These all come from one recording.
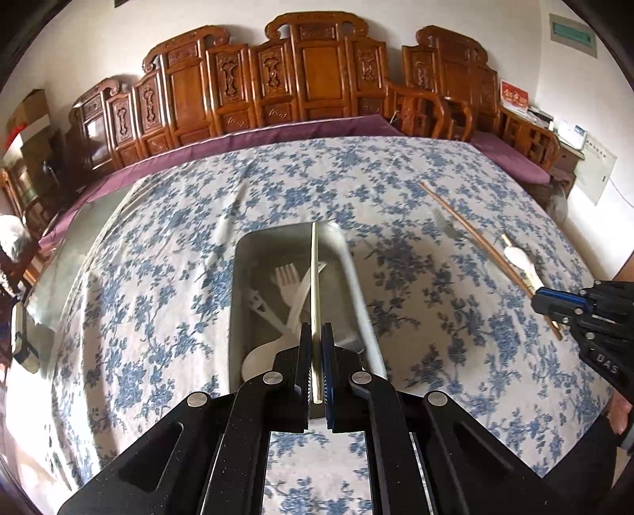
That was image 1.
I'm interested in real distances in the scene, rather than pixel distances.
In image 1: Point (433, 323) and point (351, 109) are 119.8 cm apart.
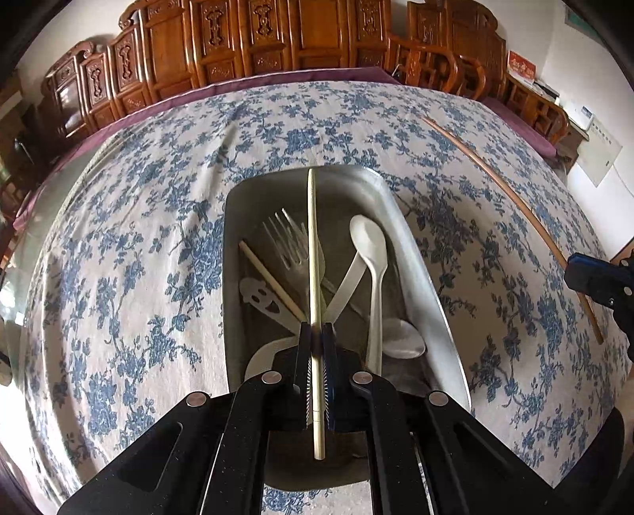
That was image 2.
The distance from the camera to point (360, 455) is 12.4 cm.
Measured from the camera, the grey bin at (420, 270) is 14.1 cm away.
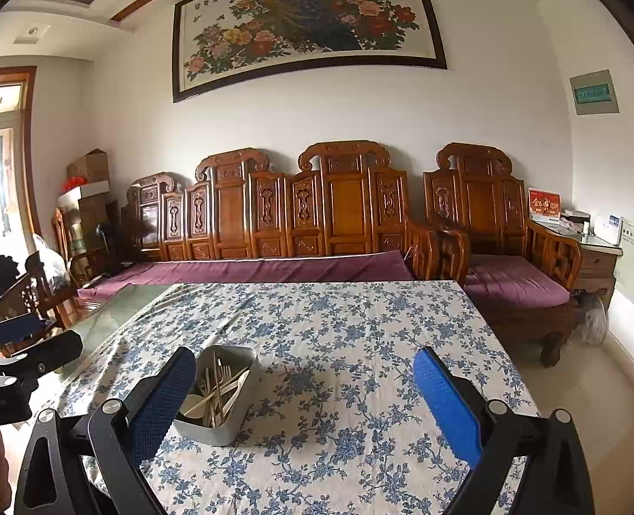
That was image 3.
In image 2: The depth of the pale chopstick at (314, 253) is 14.5 cm.
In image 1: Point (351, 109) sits 105.1 cm from the camera.
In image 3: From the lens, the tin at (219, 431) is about 31.7 cm away.
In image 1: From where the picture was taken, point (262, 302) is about 25.5 cm away.
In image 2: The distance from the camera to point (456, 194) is 25.1 cm.
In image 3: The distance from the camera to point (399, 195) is 143.5 cm.
